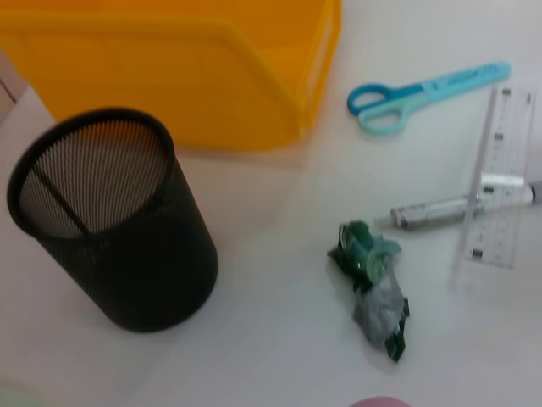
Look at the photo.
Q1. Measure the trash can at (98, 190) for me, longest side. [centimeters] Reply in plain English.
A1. Measured end to end, the trash can at (98, 190) is approximately 12.9 cm.

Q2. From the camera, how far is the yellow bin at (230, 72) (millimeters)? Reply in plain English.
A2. Along the camera's viewing axis, the yellow bin at (230, 72) is 310 mm out.

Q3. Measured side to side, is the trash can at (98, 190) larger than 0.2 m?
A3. No.

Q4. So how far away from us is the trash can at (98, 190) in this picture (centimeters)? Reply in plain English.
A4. Seen from the camera, the trash can at (98, 190) lies at a depth of 30.3 cm.

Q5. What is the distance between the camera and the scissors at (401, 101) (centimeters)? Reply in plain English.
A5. Along the camera's viewing axis, the scissors at (401, 101) is 38.0 cm out.

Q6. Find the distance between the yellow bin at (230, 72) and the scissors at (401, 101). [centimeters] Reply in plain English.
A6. The vector from the yellow bin at (230, 72) to the scissors at (401, 101) has a length of 14.0 cm.

